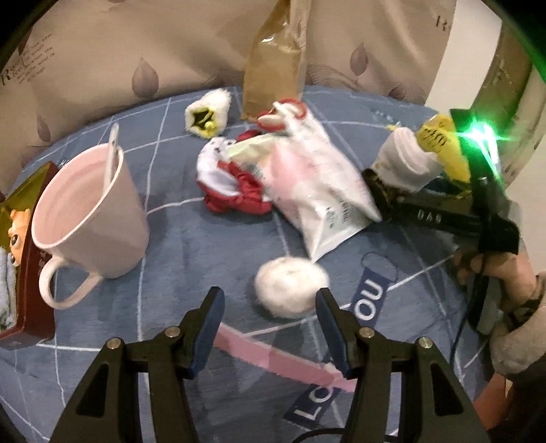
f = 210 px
> what's the real distance the white fluffy ball at [290, 287] to the red-and-white soft toy at [232, 185]
Use cm.
9.0 centimeters
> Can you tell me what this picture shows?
A black two-fingered gripper reaches over a blue checked cloth scattered with small soft items, a pale mug and an open box.
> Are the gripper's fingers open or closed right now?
The gripper is open.
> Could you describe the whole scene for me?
A blue cloth with white checked lines is covered with small soft objects, a white packet with pink and red markings, and a pale pinkish mug with a utensil in it. A reddish-brown open box sits at the left, and beige buttoned upholstery runs along the back. On the right, a hand is beside a black device with a green light.
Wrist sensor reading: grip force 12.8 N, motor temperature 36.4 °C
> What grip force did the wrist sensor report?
12.8 N
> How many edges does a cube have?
Twelve edges
> Which is nearer to us in this shot, the surface at [398, 156] or the surface at [397, 339]?
The surface at [397, 339]
> What distance separates the white-and-yellow plush at [208, 113] from the camera? Use cm.
22.0 centimeters
> Along the viewing direction, how far away is the surface at [300, 160]? Use cm.
14.9 centimeters
